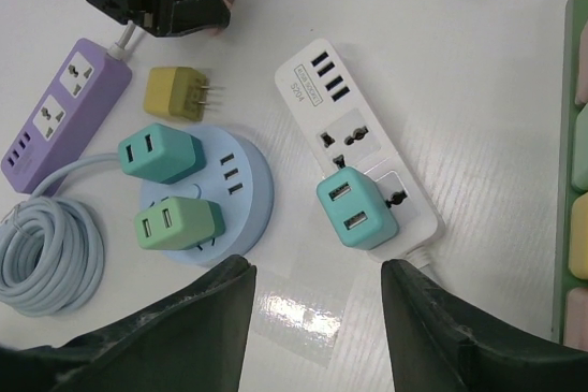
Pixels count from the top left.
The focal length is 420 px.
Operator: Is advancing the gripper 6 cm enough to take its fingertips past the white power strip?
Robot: no
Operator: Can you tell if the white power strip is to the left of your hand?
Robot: no
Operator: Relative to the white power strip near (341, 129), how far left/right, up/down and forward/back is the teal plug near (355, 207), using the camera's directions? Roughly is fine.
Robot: right by 0 cm, down by 5 cm, back by 6 cm
